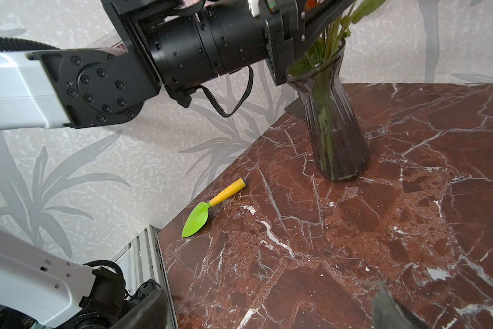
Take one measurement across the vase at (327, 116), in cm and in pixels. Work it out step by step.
Real size ≈ 19.8 cm
Opposite edges: (317, 67), (342, 181)
Size in the image = √((342 − 317)² + (181 − 67)²) = 117 px
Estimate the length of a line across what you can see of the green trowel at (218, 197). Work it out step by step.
Real size ≈ 20.1 cm
Opposite edges: (182, 232), (239, 178)
Size in the image = √((239 − 182)² + (232 − 178)²) = 79 px
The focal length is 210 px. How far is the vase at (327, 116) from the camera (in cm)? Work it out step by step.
Distance = focal length × real size / size in the image = 210 × 19.8 / 117 = 35.5 cm
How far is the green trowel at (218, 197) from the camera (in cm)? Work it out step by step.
Distance = focal length × real size / size in the image = 210 × 20.1 / 79 = 53.4 cm
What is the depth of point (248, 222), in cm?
45.9
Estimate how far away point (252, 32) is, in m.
0.190
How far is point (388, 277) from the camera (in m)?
0.273
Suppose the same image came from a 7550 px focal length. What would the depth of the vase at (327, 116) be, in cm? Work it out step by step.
Distance = focal length × real size / size in the image = 7550 × 19.8 / 117 = 1277.7 cm
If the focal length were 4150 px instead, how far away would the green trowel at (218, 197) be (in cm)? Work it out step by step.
Distance = focal length × real size / size in the image = 4150 × 20.1 / 79 = 1055.9 cm
